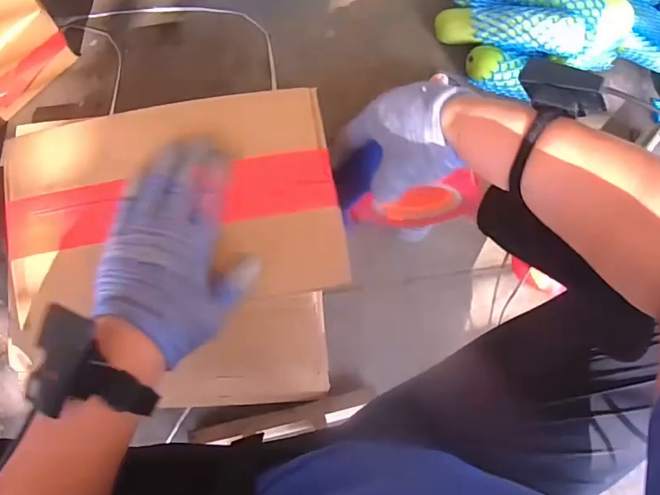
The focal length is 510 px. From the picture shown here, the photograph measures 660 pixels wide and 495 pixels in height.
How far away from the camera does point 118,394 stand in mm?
311

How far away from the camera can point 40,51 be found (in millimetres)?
598

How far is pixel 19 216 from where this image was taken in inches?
14.69

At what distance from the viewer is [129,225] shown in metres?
0.366

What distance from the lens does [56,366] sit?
28.1cm

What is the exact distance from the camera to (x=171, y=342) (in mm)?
348

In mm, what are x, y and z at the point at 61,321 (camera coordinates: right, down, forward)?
(-172, 43, 290)

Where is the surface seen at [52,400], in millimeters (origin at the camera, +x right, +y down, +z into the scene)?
(-176, 91, 275)

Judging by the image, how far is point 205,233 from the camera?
37.9 centimetres

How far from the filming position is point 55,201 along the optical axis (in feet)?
1.241

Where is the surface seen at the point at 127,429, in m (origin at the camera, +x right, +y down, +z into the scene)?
(-0.144, 0.123, 0.320)

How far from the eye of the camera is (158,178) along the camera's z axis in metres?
0.381
